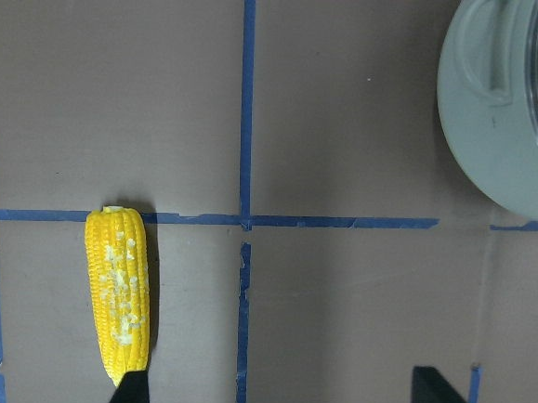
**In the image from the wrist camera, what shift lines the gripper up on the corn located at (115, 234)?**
122 mm to the left, 26 mm up

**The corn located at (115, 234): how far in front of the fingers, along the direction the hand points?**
207 mm

